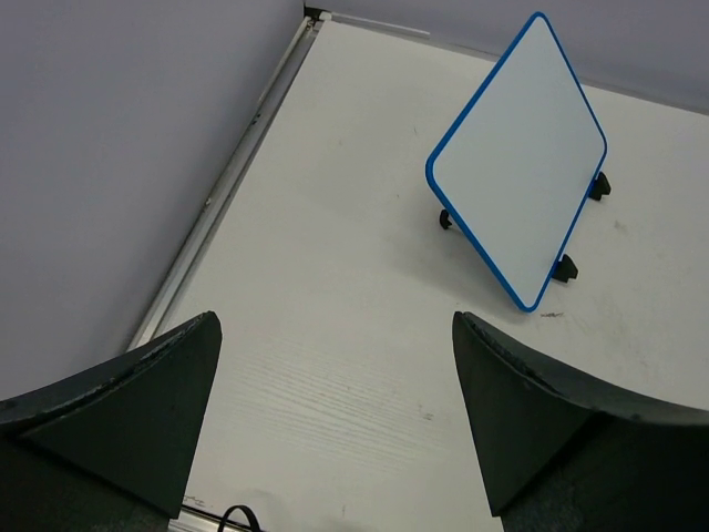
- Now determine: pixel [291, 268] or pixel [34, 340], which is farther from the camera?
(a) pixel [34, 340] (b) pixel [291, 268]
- (b) pixel [291, 268]
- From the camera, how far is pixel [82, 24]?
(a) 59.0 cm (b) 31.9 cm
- (b) 31.9 cm
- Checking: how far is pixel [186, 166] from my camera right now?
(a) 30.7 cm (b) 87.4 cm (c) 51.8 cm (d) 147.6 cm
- (c) 51.8 cm
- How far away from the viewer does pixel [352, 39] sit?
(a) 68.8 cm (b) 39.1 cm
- (a) 68.8 cm
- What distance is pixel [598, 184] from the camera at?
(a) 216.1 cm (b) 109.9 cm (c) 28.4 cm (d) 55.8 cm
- (d) 55.8 cm
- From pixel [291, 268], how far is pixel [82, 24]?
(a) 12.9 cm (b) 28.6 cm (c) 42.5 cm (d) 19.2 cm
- (b) 28.6 cm
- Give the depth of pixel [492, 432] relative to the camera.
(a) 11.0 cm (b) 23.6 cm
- (a) 11.0 cm
